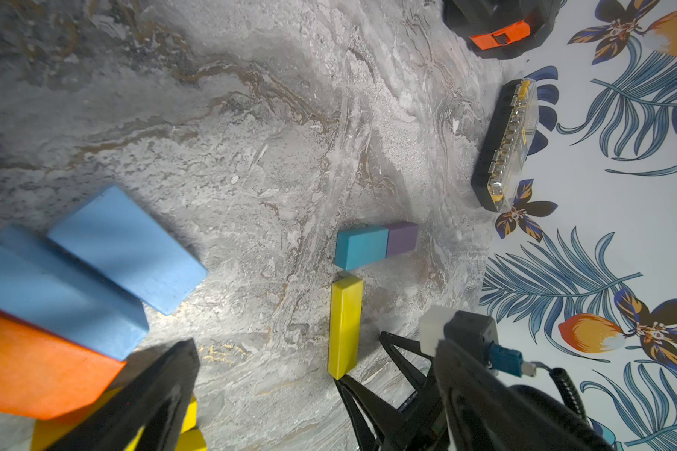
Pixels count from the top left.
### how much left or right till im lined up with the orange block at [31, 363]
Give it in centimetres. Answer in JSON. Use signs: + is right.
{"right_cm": -11.0}

